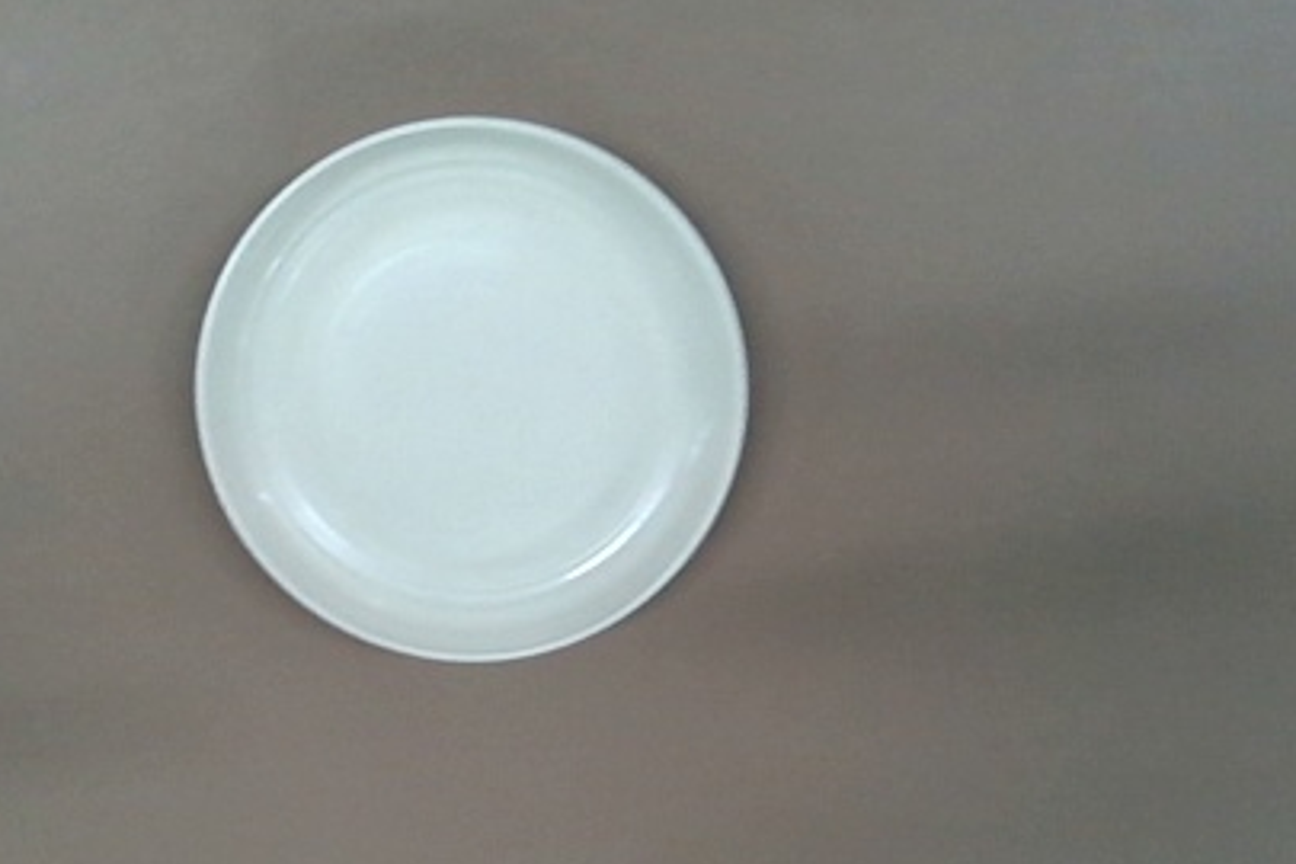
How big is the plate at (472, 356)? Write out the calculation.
Actual span ≈ 19.6 cm
Opposite edges: (196, 390), (744, 390)
Span in pixels = 744 - 196 = 548 px
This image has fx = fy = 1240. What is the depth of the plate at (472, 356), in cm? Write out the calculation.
Distance = focal length × actual span / span in pixels = 1240 × 19.6 / 548 = 44.4 cm
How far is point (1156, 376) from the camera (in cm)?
45.7
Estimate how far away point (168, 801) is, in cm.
53.3
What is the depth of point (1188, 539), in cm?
47.7
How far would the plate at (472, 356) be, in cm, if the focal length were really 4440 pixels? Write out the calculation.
Distance = focal length × actual span / span in pixels = 4440 × 19.6 / 548 = 158.8 cm
